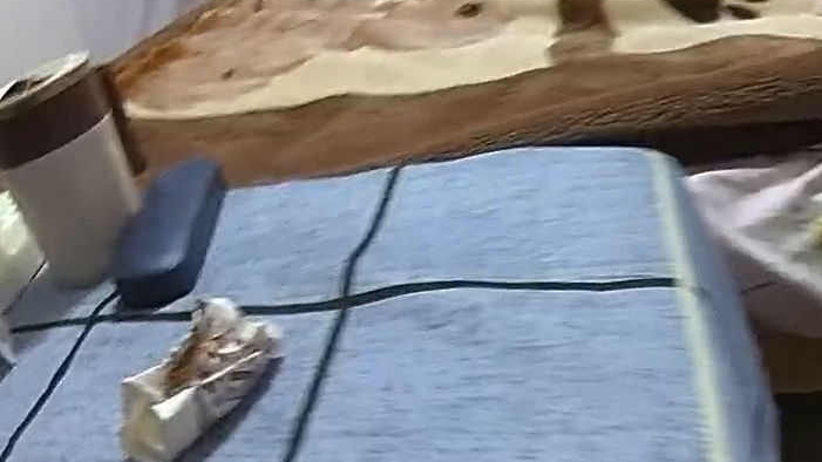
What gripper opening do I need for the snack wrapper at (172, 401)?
35 mm

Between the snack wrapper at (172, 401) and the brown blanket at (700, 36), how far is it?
661 mm

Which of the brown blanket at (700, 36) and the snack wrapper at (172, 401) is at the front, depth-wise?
the snack wrapper

